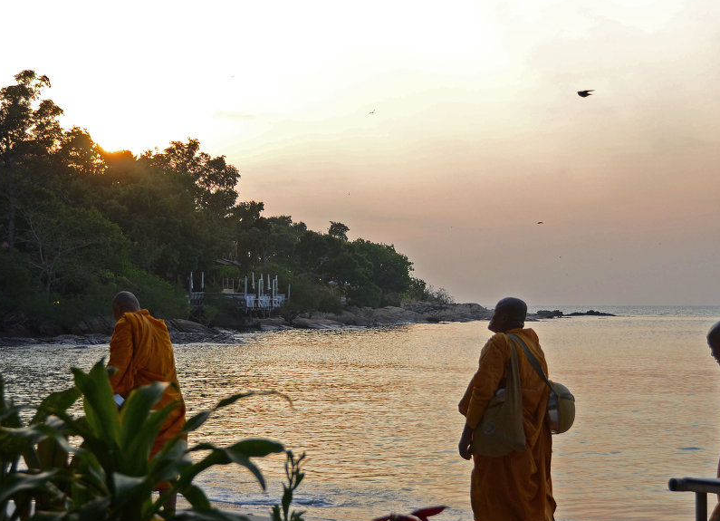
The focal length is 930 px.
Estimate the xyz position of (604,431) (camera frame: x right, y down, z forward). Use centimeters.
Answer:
(448, 314, 1695)

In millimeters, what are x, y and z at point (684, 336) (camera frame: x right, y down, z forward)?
(24943, 5857, 71208)

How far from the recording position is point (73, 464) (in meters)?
2.04

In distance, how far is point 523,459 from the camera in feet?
16.7

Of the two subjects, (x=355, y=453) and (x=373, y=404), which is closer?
(x=355, y=453)

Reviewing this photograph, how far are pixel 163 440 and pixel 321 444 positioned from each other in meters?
8.45

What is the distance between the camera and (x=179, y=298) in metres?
59.1

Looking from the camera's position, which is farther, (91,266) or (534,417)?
(91,266)

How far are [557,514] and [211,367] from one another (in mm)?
24578

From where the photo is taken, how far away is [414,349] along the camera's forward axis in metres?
50.0

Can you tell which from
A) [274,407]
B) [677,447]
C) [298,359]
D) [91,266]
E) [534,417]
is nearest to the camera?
[534,417]

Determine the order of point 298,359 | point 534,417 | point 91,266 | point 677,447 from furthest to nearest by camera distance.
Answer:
point 91,266, point 298,359, point 677,447, point 534,417

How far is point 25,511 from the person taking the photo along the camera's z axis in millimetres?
2115

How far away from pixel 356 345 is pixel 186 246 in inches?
703

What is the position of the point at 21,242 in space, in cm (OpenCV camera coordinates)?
(-1847, -98, 5107)

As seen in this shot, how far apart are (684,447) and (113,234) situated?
4240cm

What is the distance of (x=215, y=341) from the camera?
181 feet

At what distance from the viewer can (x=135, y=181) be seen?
65.4 m

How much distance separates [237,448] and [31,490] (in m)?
0.54

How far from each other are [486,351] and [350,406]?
15.3 meters

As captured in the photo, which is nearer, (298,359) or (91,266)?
(298,359)

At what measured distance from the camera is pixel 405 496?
384 inches

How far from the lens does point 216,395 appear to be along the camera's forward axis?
22238 mm
